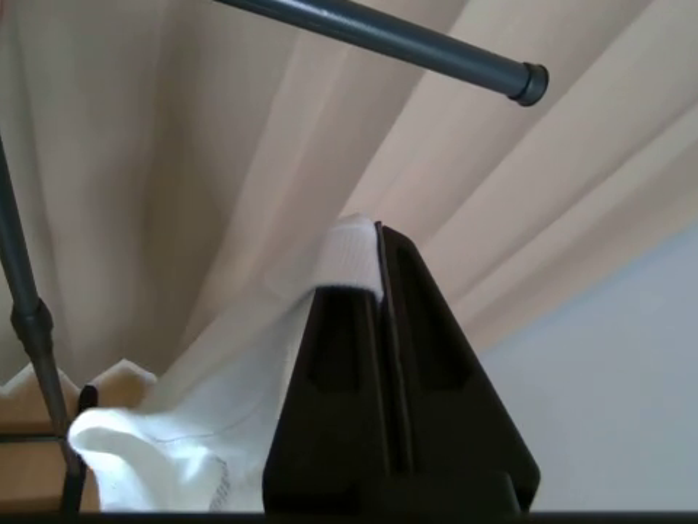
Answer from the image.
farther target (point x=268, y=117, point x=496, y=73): Point x=268, y=117
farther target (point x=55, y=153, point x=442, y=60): Point x=55, y=153
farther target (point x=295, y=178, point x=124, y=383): Point x=124, y=383
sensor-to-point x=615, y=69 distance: 20.9 inches
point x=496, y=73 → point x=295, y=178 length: 16.6 inches
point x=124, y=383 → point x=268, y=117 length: 36.6 inches
